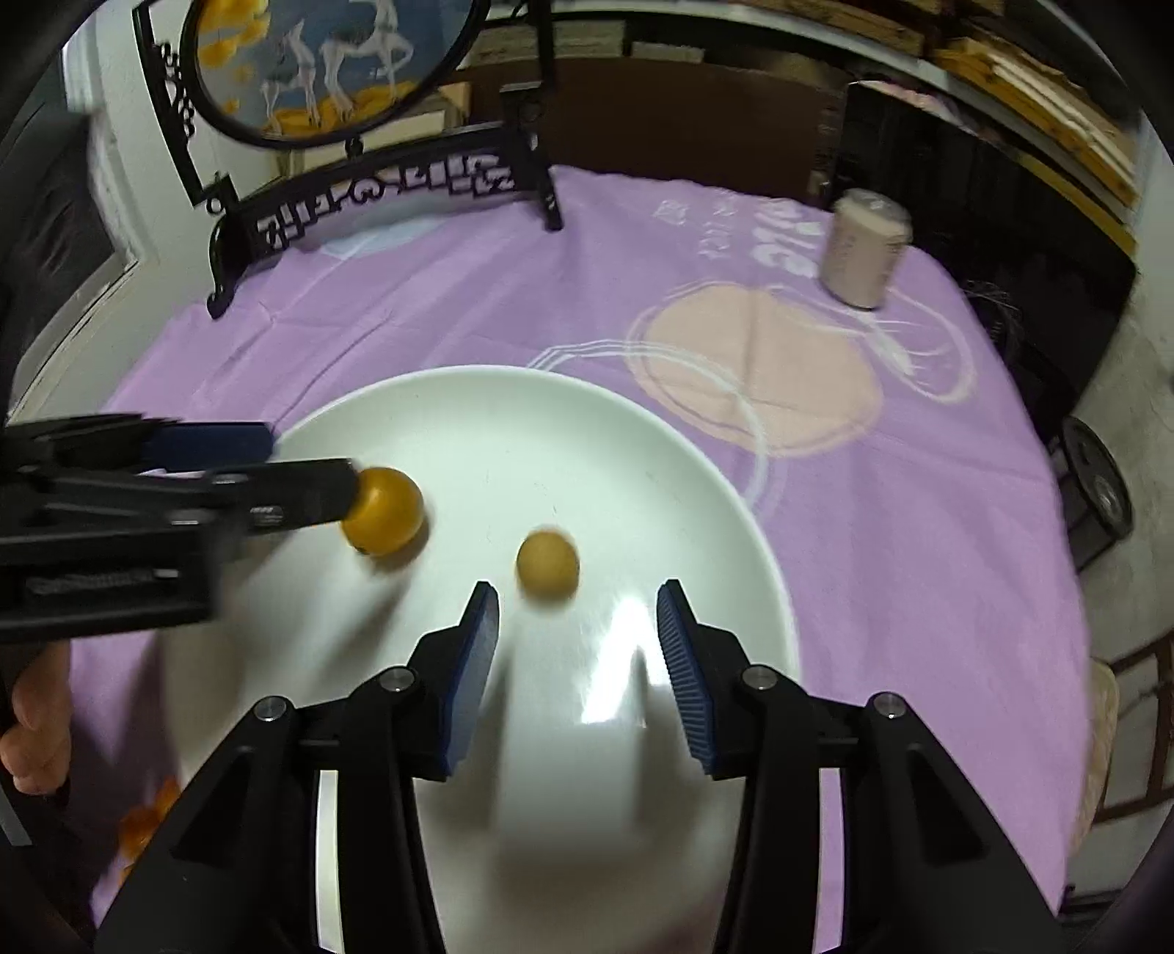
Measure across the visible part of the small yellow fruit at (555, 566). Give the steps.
True size: about 2.4 cm
Opposite edges: (514, 566), (580, 566)
Apparent size = 580 - 514 = 66 px
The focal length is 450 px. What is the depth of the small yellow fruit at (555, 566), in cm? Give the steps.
Distance = focal length * true size / apparent size = 450 * 2.4 / 66 = 16.4 cm
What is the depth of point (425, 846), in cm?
11.6
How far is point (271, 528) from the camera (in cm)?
9.6
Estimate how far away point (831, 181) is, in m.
0.69
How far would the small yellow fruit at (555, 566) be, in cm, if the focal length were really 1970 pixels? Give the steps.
Distance = focal length * true size / apparent size = 1970 * 2.4 / 66 = 71.6 cm
